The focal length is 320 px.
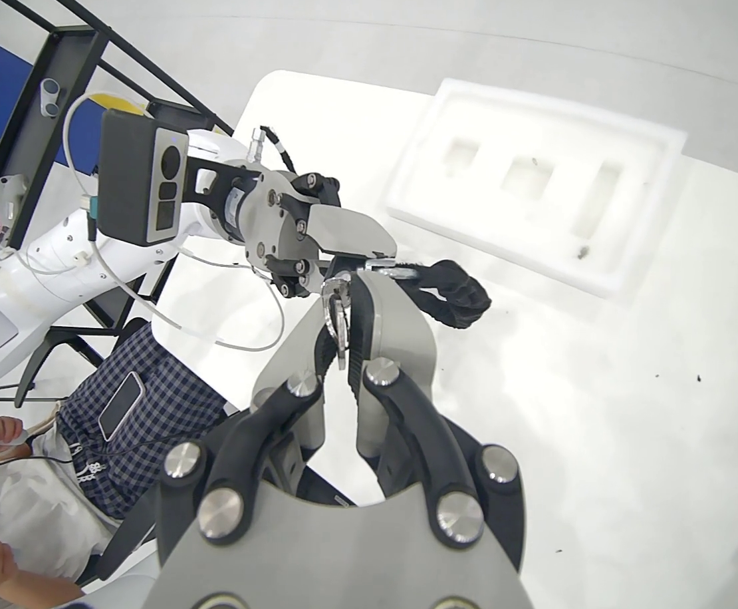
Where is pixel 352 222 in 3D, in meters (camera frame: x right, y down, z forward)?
(-0.012, -0.050, 0.193)

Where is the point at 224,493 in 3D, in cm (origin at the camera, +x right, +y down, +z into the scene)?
(-2.8, 3.6, 5.8)

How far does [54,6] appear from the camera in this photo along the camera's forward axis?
231.8 centimetres

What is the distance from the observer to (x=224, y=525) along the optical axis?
0.054m

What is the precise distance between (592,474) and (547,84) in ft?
3.997

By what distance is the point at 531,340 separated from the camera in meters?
0.412

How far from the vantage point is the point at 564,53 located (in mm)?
1032

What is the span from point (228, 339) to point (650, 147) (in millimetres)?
675

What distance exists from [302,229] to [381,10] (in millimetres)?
1703

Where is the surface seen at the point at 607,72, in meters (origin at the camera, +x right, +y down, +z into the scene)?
(0.789, -0.764, 0.979)

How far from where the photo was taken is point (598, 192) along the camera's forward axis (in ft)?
1.235

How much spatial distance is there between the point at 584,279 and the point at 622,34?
1231mm

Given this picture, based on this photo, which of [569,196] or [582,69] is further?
[582,69]

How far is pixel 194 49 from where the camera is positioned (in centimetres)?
173.4

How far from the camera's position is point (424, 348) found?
9.7cm

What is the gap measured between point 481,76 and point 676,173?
1.014 meters

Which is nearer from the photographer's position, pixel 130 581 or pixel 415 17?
pixel 130 581

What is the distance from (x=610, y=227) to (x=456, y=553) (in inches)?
17.10

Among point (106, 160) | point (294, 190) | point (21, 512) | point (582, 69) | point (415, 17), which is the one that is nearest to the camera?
point (106, 160)

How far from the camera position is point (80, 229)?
27.8 cm

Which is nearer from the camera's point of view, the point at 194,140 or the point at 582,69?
the point at 194,140

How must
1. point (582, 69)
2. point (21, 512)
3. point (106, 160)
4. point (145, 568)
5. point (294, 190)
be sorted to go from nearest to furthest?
point (106, 160) → point (294, 190) → point (145, 568) → point (21, 512) → point (582, 69)

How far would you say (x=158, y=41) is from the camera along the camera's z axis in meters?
1.904
